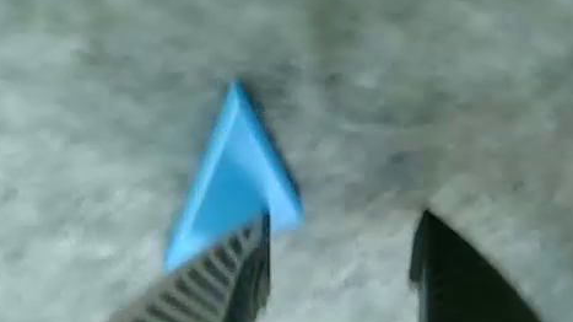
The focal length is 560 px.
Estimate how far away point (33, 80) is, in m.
0.099
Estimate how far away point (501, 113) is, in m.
0.117
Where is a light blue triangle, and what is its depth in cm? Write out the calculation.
Position in the image: (232, 178)
Edges: (196, 173), (300, 214)
Size in the image = sqrt((300 - 196)^2 + (214 - 173)^2) = 112 px
Physical size ≈ 2.3 cm
Depth = focal length * physical size / size in the image = 560 * 2.3 / 112 = 11.5 cm
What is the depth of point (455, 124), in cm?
11.7
